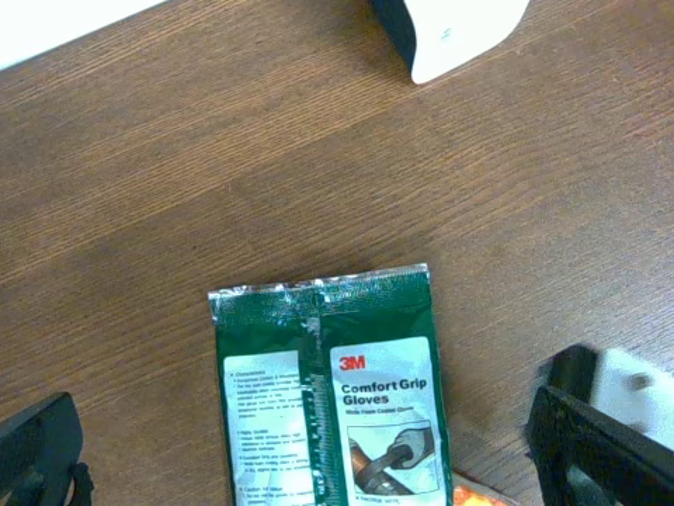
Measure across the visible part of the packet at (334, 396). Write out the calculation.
True size ≈ 13.5 cm
Edges: (223, 409), (439, 384)
Size in the image = √((439 - 223)² + (409 - 384)²) = 217 px
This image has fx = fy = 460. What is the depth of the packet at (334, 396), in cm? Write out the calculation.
Distance = focal length × true size / size in the image = 460 × 13.5 / 217 = 28.6 cm
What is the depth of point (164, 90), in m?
0.33
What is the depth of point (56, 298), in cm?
31.0
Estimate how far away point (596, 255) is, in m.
0.31
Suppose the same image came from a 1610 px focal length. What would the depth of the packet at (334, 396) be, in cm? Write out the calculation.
Distance = focal length × true size / size in the image = 1610 × 13.5 / 217 = 100.2 cm
